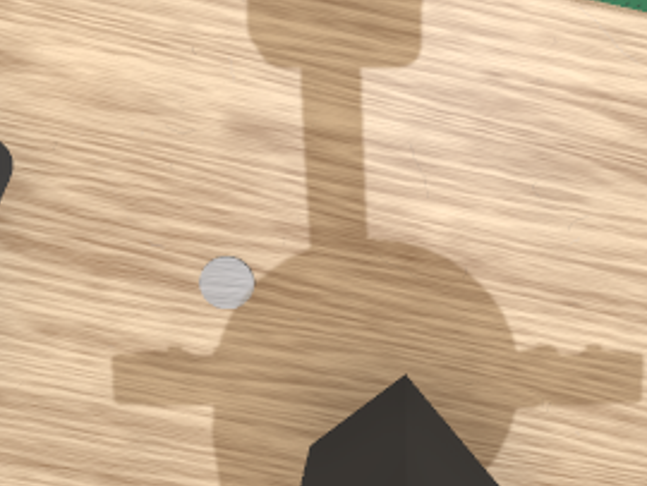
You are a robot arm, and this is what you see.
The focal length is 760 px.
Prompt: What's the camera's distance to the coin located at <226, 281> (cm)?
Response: 26.9 centimeters

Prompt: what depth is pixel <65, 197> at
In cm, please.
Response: 27.0 centimeters

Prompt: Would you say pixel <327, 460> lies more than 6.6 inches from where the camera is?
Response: Yep

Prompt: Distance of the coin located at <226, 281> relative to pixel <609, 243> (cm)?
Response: 13.3 centimeters

